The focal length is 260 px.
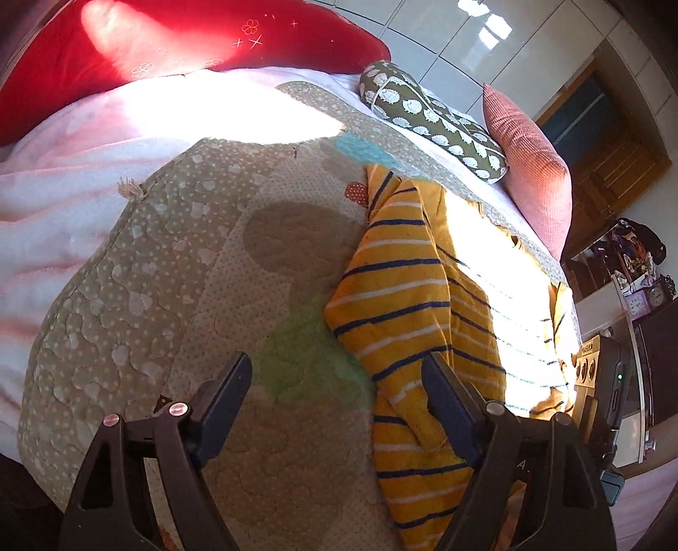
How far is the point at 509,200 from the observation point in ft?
1.97

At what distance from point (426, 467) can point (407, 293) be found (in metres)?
0.14

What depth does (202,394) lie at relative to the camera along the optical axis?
73 millimetres

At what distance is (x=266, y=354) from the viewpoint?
16.2 cm

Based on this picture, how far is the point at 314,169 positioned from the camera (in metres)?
0.27

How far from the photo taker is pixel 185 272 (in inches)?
6.33

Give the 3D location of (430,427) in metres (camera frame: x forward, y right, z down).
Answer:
(0.155, 0.066, 0.099)

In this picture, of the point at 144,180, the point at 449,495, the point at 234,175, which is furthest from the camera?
the point at 234,175

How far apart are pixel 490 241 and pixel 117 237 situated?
45.3 centimetres

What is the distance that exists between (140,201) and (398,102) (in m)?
0.46

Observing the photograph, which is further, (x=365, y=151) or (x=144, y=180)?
(x=365, y=151)

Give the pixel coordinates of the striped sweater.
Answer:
[500,271]

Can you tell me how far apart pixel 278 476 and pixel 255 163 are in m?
0.26

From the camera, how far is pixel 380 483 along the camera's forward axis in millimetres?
139

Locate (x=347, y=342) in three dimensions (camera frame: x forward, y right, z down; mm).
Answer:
(179, 8, 40)

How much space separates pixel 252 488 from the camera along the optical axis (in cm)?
11.1

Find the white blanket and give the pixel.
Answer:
(106,140)

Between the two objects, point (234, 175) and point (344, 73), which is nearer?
point (234, 175)

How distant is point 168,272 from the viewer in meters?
0.15
